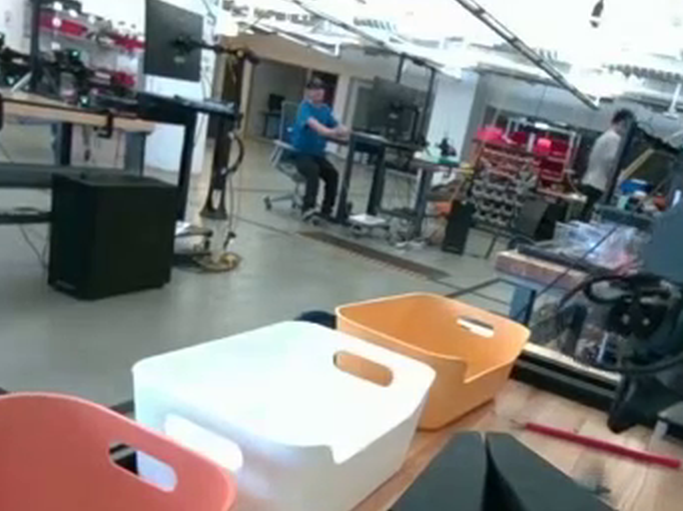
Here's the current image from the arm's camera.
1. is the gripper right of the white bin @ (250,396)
yes
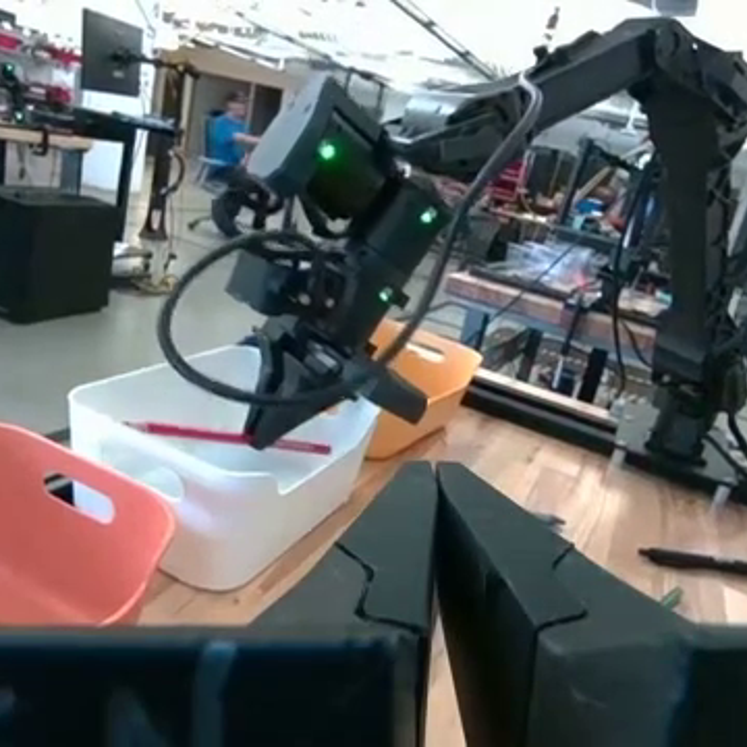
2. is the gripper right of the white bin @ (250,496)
yes
